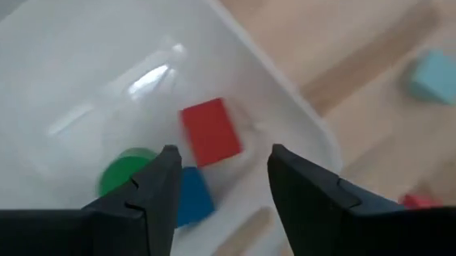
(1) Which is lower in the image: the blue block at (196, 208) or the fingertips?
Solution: The blue block at (196, 208) is lower in the image.
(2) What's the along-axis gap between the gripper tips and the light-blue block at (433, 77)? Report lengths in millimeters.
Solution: That'd be 95 millimeters.
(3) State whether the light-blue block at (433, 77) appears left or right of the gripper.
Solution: My answer: right.
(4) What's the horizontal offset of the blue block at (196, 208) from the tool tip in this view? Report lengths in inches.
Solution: It comes to 0.5 inches to the left.
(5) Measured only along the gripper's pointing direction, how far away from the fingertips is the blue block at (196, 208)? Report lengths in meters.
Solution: 0.038 meters in the pointing direction.
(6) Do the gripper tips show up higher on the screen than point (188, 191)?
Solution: Yes.
